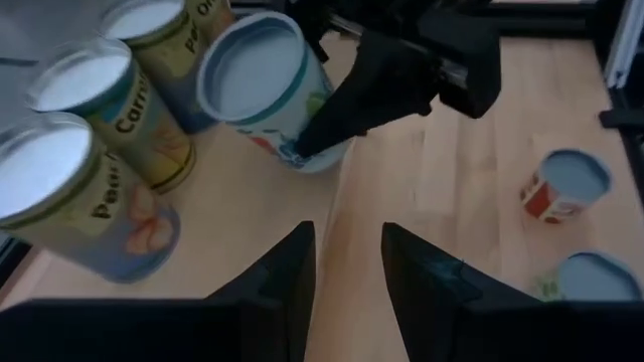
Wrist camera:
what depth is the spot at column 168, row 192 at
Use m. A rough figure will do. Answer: ~0.26 m
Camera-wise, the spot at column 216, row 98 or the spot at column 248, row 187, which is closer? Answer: the spot at column 216, row 98
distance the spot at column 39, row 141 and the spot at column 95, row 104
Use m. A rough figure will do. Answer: ~0.03 m
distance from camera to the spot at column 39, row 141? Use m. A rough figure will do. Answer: ~0.17 m
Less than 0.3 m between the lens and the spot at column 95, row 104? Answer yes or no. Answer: yes
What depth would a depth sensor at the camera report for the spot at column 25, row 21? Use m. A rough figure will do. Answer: ~2.25 m
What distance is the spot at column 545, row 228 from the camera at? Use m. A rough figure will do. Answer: ~0.36 m
